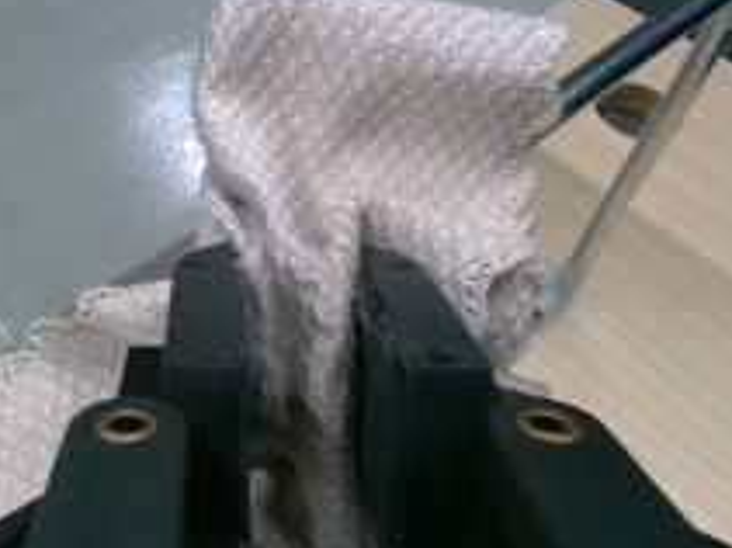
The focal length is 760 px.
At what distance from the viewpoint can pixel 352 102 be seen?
10.6 centimetres

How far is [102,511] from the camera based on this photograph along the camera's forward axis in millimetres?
58

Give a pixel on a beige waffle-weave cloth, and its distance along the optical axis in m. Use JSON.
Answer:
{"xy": [376, 102], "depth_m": 0.105}

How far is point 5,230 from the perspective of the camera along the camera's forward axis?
154 mm

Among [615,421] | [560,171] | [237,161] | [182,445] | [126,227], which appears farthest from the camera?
[560,171]

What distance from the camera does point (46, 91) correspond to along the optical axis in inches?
7.10

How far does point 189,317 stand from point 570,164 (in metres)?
0.40

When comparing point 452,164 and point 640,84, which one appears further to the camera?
point 640,84

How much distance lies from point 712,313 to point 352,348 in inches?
14.00

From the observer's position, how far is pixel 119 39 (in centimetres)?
19.6

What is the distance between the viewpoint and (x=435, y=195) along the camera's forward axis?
0.11 metres

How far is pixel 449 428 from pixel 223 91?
5.7 cm

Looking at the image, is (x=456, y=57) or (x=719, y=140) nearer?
(x=456, y=57)

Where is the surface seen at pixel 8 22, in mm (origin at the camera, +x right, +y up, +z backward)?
(-99, 71, -195)

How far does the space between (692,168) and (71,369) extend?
42.6cm

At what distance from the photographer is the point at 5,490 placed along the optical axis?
0.327 ft

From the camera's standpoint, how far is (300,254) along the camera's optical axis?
0.10m

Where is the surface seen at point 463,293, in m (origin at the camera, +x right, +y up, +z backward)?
(0.013, -0.003, -0.107)
